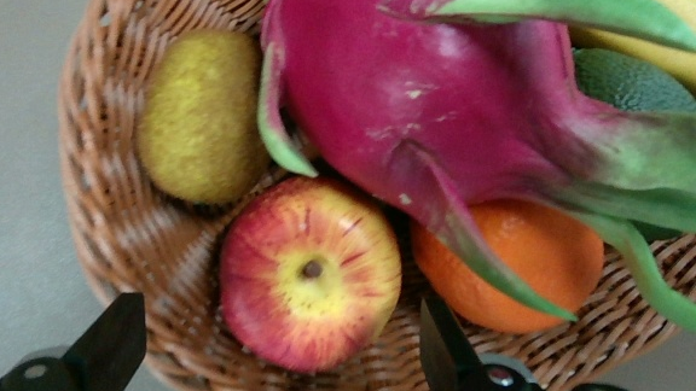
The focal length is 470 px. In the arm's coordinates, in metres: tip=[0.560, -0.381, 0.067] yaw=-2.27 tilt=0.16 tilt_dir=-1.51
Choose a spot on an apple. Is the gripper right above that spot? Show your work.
Apple: pixel (311, 256)
Where the gripper would land: (283, 324)
Offset right in the image ≈ 0.010 m
Offset up in the image ≈ 0.024 m
Image right, in the arm's axes = (cos(yaw), sin(yaw)) = (cos(-2.27), sin(-2.27)) = (-0.644, -0.765)
Image up, in the arm's axes = (-sin(yaw), cos(yaw)) = (0.765, -0.644)
Move = offset right * image right + offset up * image up = 0.010 * (-0.644, -0.765) + 0.024 * (0.765, -0.644) = (0.012, -0.023) m
Target = tip + move = (0.560, -0.381) + (0.012, -0.023) = (0.572, -0.404) m
Distance to move = sqrt(0.012^2 + (-0.023)^2) = 0.026 m
Lined up (within 0.02 m)? 0.026 >= 0.02, so no
